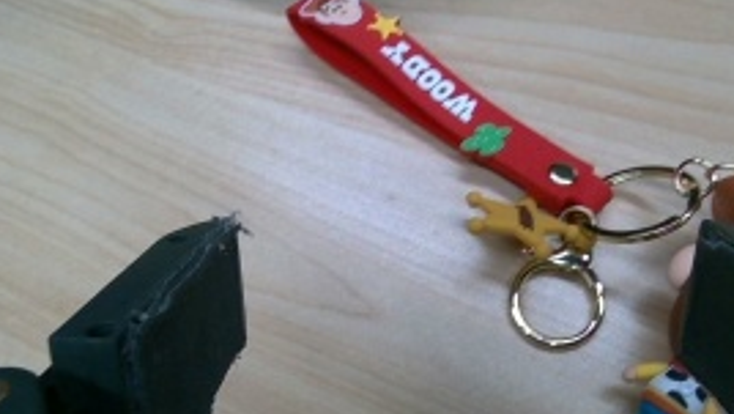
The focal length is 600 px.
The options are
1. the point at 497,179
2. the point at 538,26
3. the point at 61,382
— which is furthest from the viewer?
the point at 538,26

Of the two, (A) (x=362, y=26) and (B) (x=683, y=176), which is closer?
(B) (x=683, y=176)

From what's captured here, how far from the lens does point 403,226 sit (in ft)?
0.526

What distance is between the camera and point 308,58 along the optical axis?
193 mm

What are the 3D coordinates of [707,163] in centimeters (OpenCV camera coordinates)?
(9.3, -1.2, 15.6)

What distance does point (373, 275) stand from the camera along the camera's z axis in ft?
0.506

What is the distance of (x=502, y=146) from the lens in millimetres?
160

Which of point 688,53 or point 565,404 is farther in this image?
point 688,53

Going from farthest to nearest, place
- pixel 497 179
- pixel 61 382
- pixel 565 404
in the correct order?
pixel 497 179 → pixel 565 404 → pixel 61 382

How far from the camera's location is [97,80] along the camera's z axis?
19.8cm

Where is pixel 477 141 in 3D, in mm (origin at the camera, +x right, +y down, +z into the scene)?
(30, -18, 161)

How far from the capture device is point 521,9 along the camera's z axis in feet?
0.635

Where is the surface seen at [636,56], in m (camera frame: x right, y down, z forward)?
(0.083, -0.047, 0.179)

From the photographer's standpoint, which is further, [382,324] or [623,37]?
[623,37]

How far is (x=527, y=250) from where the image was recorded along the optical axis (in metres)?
0.148

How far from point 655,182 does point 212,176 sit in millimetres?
125

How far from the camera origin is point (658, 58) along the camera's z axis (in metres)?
0.178

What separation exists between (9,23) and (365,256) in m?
0.154

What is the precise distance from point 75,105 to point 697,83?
7.49 inches

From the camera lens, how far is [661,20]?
18.5 cm

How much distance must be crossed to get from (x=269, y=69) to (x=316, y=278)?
7.4 cm

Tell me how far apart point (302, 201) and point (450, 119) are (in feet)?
0.154

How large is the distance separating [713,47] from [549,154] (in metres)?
0.071
